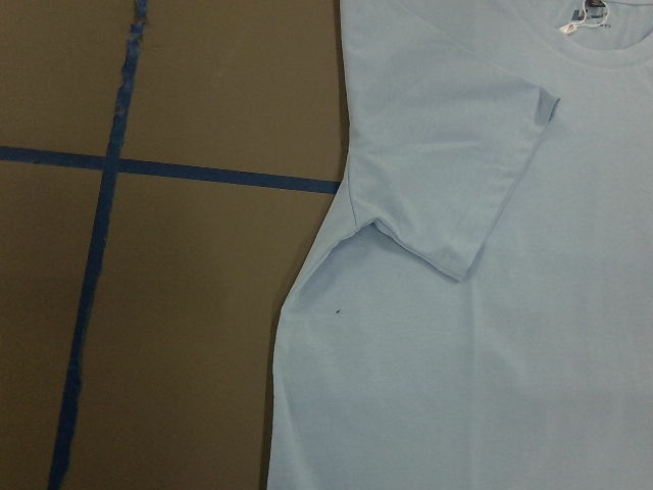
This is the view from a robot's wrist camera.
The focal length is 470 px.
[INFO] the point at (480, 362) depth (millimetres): 335
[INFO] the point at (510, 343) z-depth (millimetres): 342
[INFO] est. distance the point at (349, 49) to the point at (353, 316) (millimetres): 214
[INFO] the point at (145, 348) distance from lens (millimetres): 303
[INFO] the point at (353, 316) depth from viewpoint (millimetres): 328
